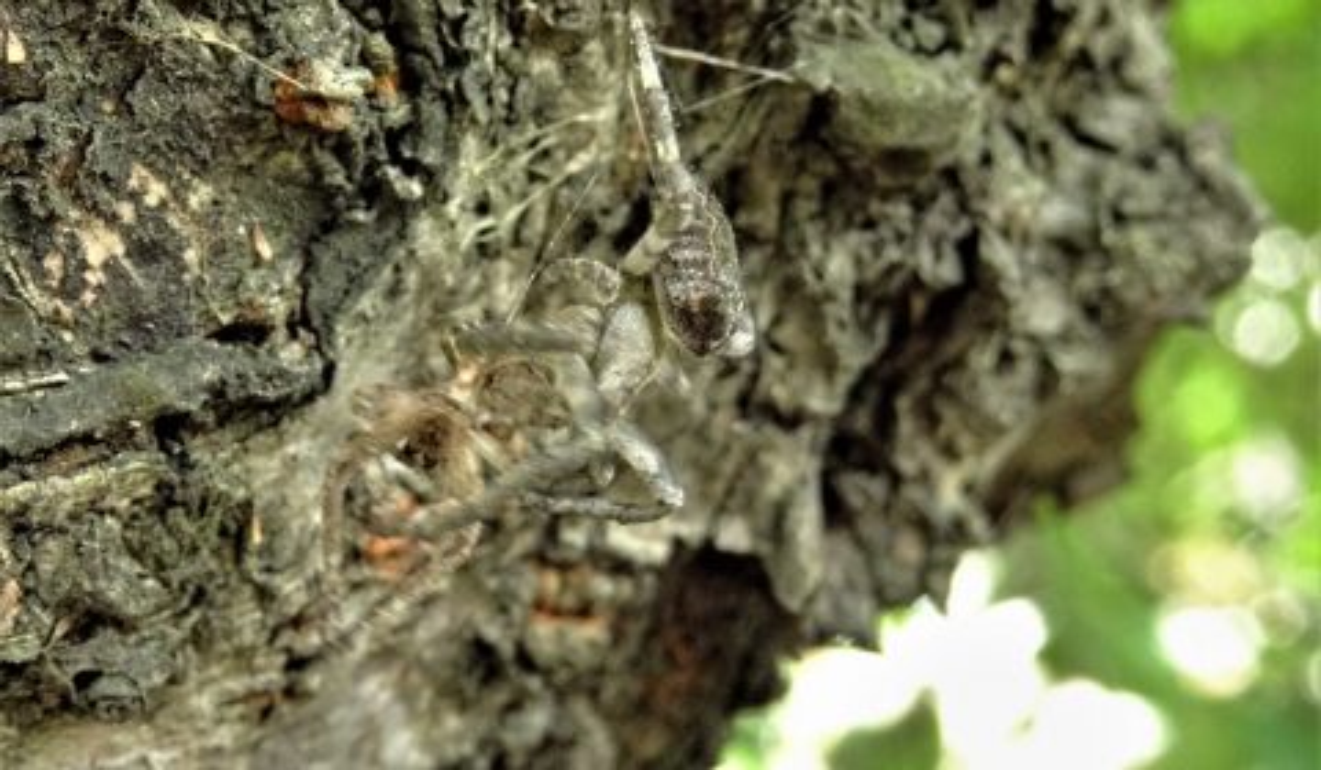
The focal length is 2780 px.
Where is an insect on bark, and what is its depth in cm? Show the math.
Location: (683, 229)
Edge pixels: (628, 12), (719, 353)
Size in the image = √((719 − 628)² + (353 − 12)²) = 353 px
Physical size ≈ 1.4 cm
Distance from the camera = focal length × physical size / size in the image = 2780 × 1.4 / 353 = 11.0 cm
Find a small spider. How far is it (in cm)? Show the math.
Location: (562, 369)
Edge pixels: (331, 562), (716, 199)
Size in the image = √((716 − 331)² + (562 − 199)²) = 529 px
Physical size ≈ 2.1 cm
Distance from the camera = focal length × physical size / size in the image = 2780 × 2.1 / 529 = 11.0 cm
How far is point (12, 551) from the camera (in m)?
0.099
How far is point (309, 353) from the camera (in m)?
0.104
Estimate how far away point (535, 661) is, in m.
0.123
